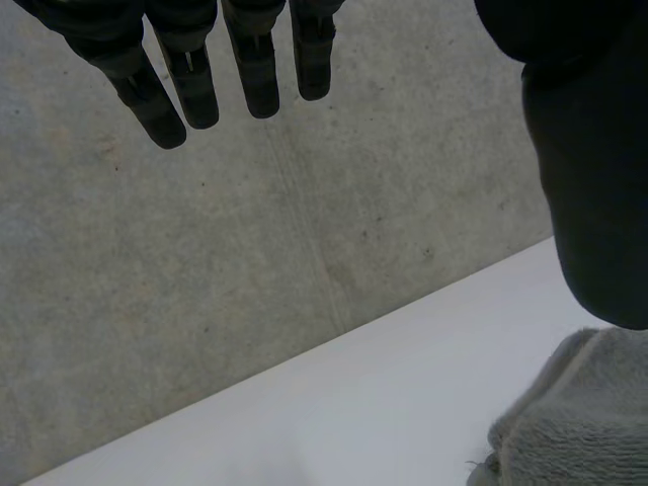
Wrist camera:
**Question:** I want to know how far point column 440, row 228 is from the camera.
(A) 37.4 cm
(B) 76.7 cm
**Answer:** (B)

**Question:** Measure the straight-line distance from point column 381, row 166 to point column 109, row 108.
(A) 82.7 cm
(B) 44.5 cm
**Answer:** (B)

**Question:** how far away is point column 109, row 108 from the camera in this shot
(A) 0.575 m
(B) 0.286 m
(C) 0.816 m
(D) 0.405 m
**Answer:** (A)

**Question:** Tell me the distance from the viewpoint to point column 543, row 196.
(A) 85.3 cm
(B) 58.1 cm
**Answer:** (A)

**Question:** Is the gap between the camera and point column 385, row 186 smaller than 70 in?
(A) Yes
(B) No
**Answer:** (A)

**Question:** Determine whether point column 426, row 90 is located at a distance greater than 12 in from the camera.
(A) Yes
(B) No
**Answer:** (A)

